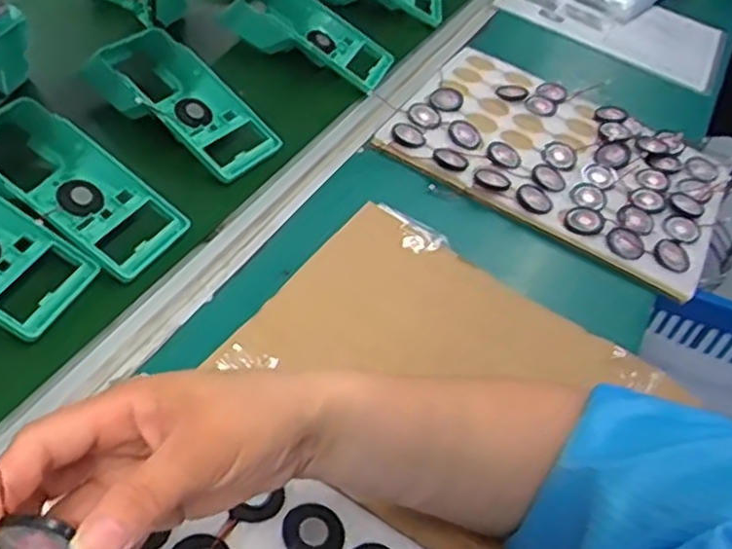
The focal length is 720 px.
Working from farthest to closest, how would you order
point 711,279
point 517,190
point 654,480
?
point 711,279 → point 517,190 → point 654,480

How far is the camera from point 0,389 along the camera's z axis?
48.6 centimetres

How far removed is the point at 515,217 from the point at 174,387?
47.2 centimetres

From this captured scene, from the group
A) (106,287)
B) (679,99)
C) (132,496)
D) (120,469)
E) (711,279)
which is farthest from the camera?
(711,279)

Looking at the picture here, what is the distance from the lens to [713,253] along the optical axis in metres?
1.813

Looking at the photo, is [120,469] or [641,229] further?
[641,229]

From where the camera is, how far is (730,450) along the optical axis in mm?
339

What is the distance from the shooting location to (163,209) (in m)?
0.593

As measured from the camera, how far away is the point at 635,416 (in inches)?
15.77

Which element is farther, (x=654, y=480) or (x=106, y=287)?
(x=106, y=287)

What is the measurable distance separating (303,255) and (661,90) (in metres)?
0.595

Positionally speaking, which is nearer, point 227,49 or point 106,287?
point 106,287

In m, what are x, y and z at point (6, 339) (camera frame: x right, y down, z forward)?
(-0.248, 0.045, 0.494)

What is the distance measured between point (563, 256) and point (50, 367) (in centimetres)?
45.4

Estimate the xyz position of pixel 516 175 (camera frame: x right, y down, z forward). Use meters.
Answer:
(0.150, -0.099, 0.726)

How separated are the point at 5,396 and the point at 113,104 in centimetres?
31.2

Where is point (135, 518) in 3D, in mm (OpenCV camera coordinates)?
(-83, 87, 258)

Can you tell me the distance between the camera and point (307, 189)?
2.156 feet

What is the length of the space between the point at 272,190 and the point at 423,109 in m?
0.210

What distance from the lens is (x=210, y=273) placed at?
578 millimetres

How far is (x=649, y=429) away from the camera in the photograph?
1.260ft

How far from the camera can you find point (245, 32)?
0.813m

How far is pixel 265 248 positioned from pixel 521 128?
0.352m
